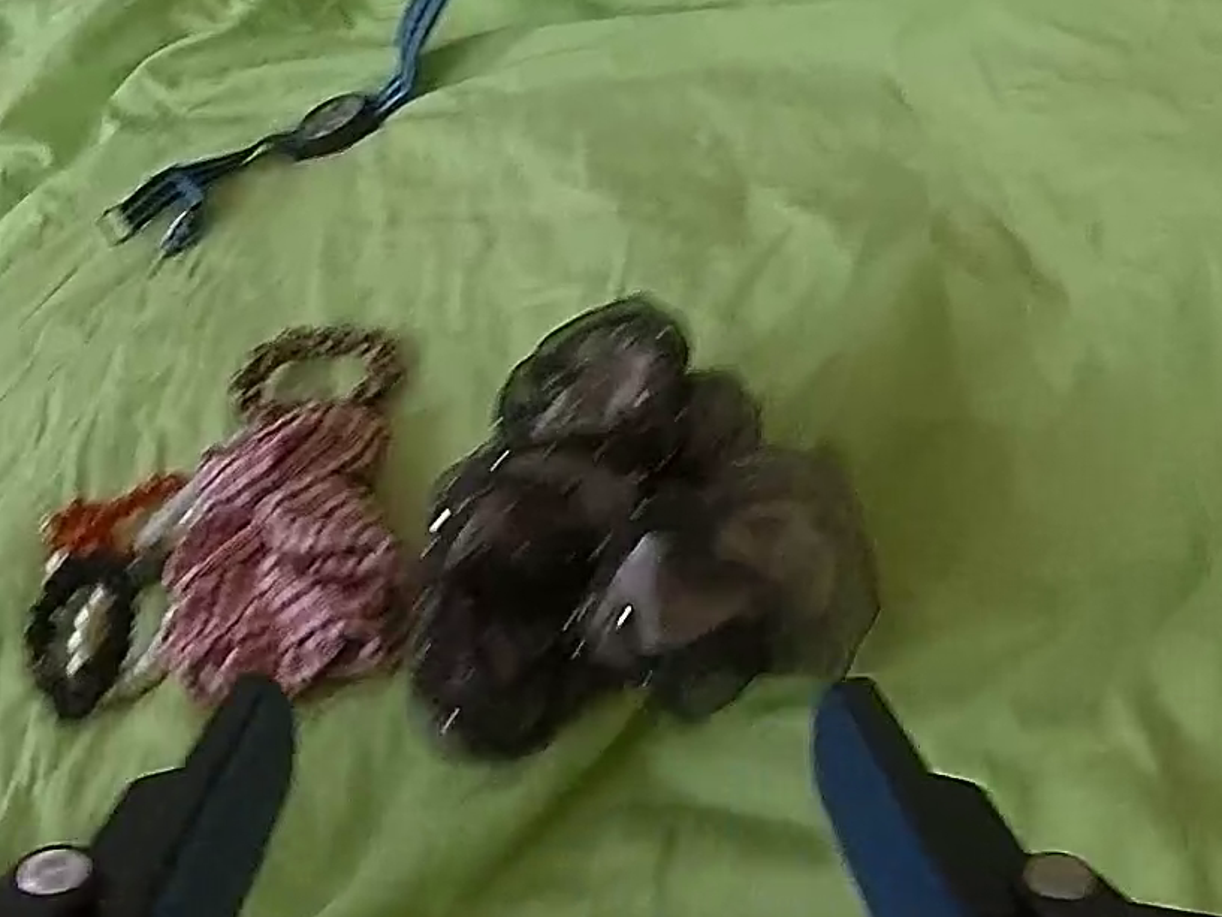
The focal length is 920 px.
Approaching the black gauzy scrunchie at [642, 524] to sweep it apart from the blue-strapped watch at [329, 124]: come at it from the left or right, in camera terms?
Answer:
left
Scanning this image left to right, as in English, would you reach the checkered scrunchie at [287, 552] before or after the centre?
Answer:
before
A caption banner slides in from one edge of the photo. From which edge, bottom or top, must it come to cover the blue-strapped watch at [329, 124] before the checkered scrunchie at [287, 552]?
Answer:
top
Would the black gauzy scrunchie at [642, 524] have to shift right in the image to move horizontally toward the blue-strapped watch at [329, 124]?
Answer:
no
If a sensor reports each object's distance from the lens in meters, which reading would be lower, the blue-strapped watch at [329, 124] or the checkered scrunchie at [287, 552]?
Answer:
the checkered scrunchie
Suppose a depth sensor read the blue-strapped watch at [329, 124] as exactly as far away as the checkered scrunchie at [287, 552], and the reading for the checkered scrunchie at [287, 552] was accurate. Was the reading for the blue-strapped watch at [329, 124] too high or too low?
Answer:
too low
